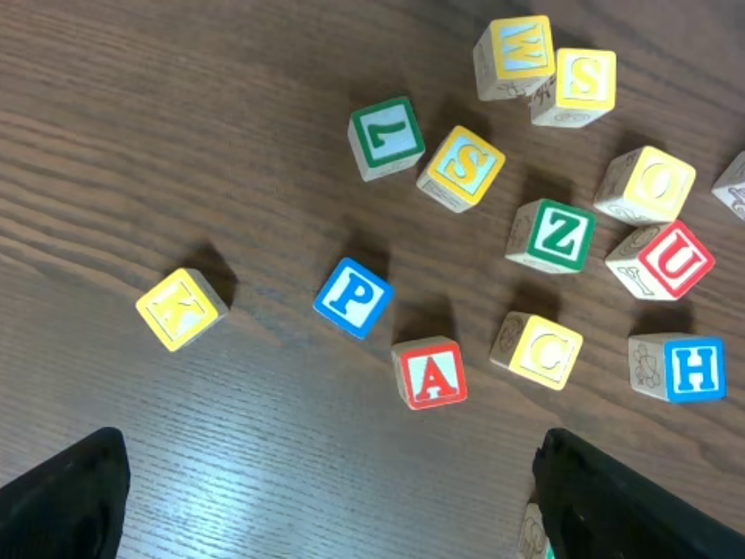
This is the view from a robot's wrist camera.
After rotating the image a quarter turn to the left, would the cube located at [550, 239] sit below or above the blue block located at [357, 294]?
above
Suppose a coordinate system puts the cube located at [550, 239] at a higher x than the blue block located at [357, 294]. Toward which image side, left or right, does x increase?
right
